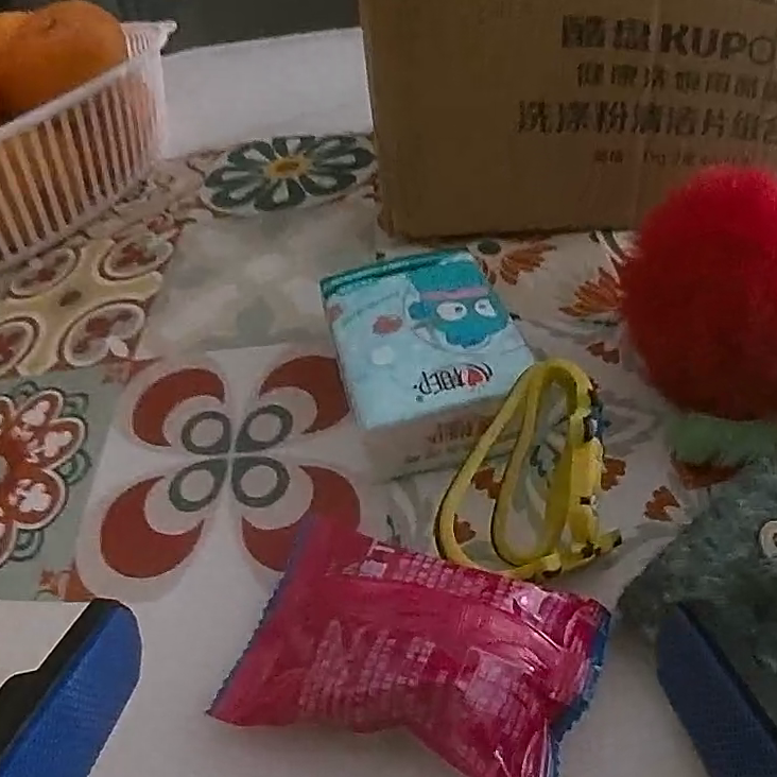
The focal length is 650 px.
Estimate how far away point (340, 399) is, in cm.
20.7
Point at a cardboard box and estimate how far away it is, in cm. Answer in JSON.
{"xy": [572, 38], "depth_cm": 19.4}
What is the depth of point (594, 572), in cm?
15.8
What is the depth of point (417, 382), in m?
0.17
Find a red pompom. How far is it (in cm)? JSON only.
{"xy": [743, 282], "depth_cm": 14.7}
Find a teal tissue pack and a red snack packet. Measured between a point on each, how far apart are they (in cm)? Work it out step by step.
Teal tissue pack: at (431, 355), depth ≈ 17.6 cm
Red snack packet: at (372, 637), depth ≈ 12.5 cm
Gap in the image plane ≈ 6.3 cm
Depth gap = 17.6 - 12.5 = 5.1 cm
Distance = √(gap in the image plane² + depth gap²) = √(6.3² + 5.1²) = 8.1 cm
